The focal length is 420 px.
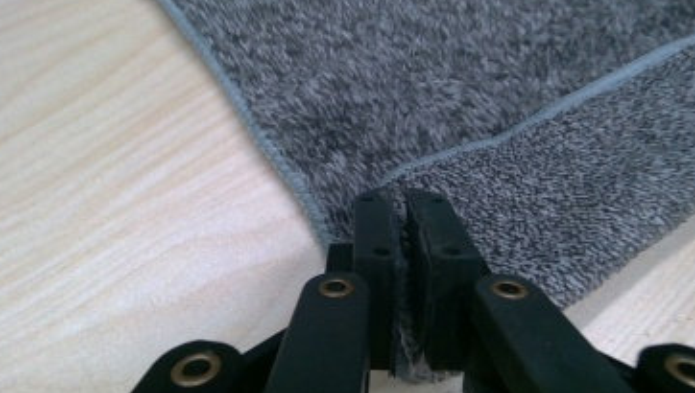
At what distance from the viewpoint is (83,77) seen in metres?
0.175

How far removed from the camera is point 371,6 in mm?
189

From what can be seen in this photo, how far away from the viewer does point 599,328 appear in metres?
0.118

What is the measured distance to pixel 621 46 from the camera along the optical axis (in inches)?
6.96

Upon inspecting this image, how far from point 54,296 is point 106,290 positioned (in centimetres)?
1.6

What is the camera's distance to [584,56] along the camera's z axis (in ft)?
0.574

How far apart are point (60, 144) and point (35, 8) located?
3.25 inches

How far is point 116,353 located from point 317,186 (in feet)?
0.257

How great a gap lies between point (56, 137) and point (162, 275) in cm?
7.4

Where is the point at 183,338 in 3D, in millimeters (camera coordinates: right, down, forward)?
(-49, 43, 125)

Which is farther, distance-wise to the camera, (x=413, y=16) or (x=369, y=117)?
(x=413, y=16)

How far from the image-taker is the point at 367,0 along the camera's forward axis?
191 millimetres

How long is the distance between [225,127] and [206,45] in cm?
4.3

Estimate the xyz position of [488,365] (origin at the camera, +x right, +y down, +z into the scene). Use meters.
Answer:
(0.024, 0.029, 0.070)

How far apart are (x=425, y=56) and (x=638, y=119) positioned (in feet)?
0.287

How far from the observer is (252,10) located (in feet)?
0.616

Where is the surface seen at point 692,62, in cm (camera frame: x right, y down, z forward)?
(14.5, -5.6, 16.9)

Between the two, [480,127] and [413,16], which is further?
[413,16]

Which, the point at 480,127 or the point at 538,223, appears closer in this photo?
the point at 538,223

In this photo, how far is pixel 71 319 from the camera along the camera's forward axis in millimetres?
129

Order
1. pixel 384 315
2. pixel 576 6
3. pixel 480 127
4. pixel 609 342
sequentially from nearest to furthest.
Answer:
pixel 384 315 → pixel 609 342 → pixel 480 127 → pixel 576 6

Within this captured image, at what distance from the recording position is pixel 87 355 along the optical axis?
0.124 m

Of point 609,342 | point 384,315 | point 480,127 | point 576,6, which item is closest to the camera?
point 384,315
